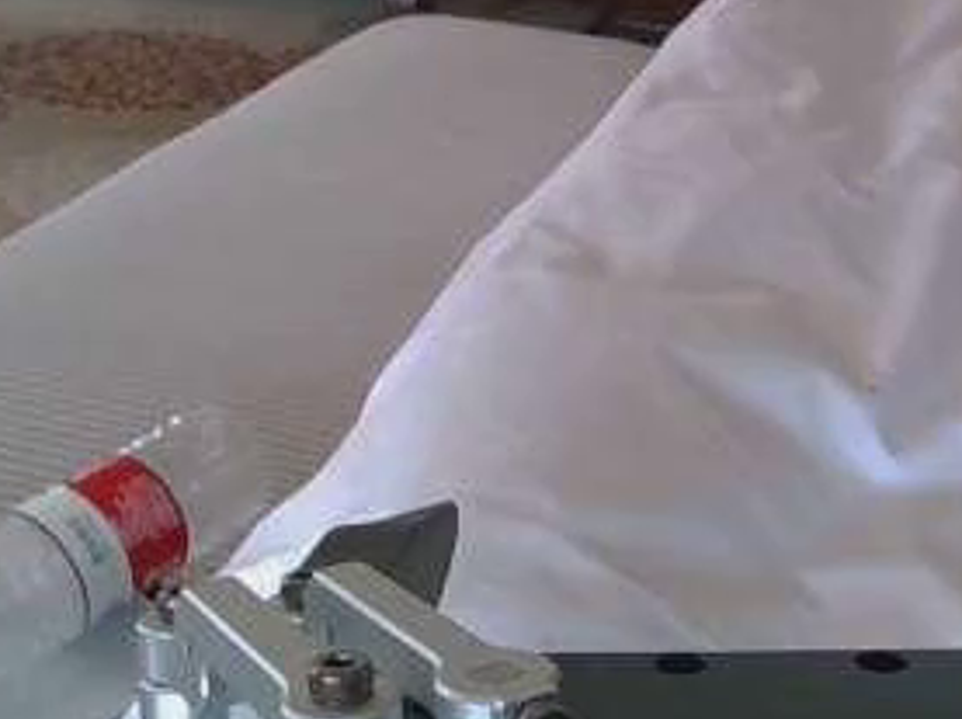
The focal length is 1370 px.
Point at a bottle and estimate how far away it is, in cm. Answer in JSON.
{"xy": [175, 498], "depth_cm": 63.2}
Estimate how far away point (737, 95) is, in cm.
87.5
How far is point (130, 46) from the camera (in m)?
2.907
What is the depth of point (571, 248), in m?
0.606
